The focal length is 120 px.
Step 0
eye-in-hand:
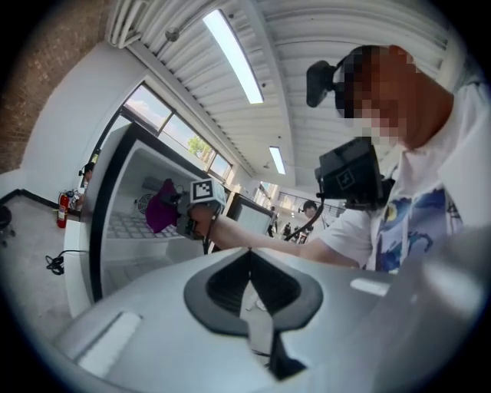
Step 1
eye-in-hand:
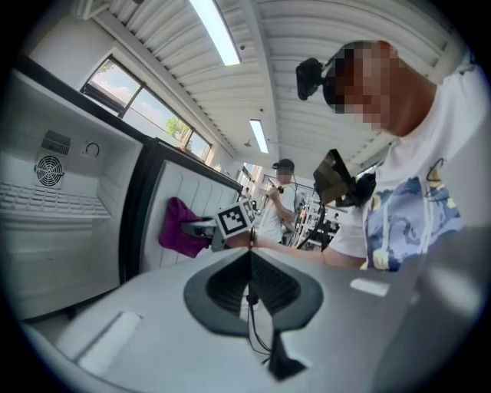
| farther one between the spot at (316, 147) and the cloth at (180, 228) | spot at (316, 147) |
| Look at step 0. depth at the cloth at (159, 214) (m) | 0.3 |
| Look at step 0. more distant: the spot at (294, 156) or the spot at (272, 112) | spot at (294, 156) |
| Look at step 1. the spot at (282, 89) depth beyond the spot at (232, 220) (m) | 1.1 |
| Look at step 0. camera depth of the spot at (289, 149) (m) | 2.2 |
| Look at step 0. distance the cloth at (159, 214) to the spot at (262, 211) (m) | 0.5 |
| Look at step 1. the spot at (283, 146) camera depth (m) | 2.7 |
